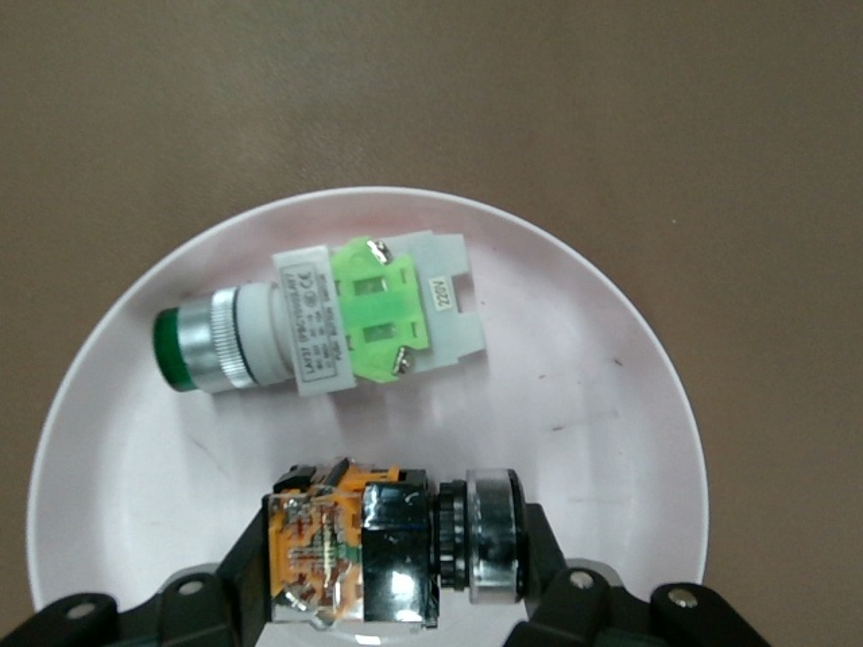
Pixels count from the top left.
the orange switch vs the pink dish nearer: the orange switch
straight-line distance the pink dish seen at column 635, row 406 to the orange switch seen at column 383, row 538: 8 centimeters
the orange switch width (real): 4 centimeters
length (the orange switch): 7 centimeters
